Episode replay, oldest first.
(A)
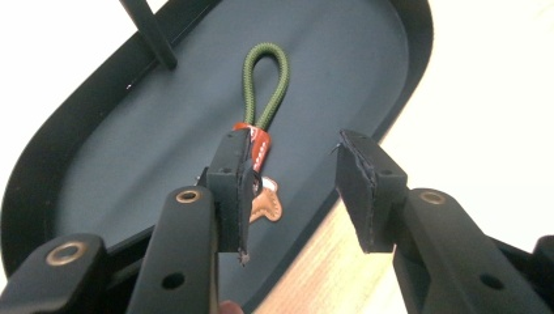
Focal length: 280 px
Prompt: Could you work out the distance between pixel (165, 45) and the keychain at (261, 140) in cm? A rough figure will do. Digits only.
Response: 8

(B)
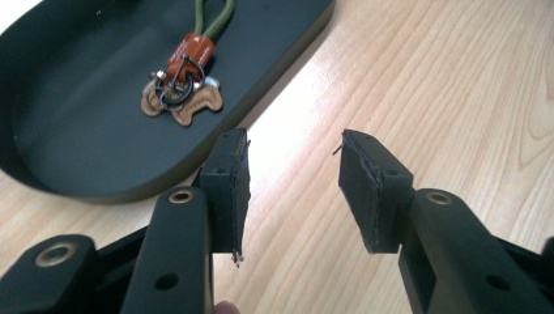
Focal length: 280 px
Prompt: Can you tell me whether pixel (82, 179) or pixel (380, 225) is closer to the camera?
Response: pixel (380, 225)

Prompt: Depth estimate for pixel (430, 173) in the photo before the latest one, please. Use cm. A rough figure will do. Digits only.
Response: 19

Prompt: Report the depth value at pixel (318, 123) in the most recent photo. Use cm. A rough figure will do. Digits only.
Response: 21

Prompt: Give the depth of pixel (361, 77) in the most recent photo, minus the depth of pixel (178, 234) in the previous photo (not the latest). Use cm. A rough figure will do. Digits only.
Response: 16

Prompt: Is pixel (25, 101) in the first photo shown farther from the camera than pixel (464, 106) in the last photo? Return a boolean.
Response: false

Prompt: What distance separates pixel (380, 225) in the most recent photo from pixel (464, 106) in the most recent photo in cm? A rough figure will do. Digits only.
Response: 19

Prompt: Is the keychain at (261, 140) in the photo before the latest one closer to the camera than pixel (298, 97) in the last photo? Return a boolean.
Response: true

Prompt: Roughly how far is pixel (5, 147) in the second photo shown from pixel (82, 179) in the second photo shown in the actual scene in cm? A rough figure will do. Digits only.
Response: 5

